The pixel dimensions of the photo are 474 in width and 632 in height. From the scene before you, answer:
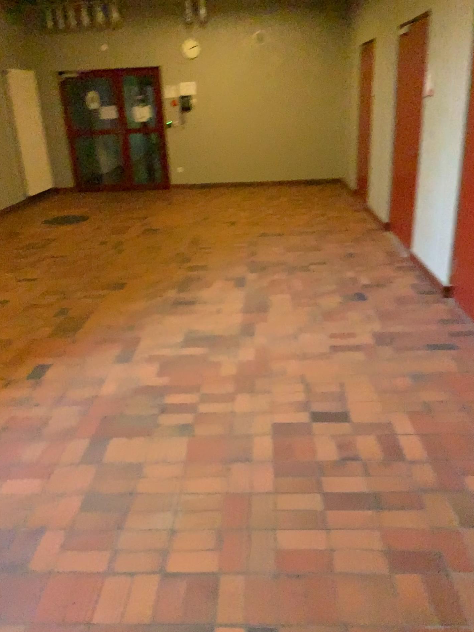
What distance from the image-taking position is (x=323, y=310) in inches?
162

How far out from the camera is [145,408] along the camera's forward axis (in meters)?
2.91

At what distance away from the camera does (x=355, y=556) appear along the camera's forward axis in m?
1.93

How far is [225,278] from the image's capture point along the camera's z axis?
16.3 ft

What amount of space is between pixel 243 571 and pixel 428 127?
385 centimetres

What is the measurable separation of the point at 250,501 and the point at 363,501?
46 centimetres

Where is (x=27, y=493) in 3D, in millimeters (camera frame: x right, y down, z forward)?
(-904, 767, 2311)

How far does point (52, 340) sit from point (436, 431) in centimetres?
259

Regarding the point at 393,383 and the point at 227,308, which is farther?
the point at 227,308

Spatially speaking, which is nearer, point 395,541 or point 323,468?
point 395,541

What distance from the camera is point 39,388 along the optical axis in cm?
316

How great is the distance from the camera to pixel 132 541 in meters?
2.04

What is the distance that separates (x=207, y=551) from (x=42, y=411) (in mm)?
1391

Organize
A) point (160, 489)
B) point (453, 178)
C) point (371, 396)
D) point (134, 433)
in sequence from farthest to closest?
point (453, 178)
point (371, 396)
point (134, 433)
point (160, 489)

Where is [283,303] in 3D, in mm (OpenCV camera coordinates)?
(373, -103, 4315)

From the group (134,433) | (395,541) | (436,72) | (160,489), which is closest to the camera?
(395,541)

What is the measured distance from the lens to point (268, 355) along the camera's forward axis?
3432mm

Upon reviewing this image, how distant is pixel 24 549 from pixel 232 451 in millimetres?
966

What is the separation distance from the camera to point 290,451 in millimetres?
2515

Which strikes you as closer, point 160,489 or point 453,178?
point 160,489

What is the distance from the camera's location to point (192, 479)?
2.37 meters

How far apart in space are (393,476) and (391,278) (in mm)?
2792

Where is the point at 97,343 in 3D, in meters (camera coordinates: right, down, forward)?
(-0.97, 0.19, 3.70)
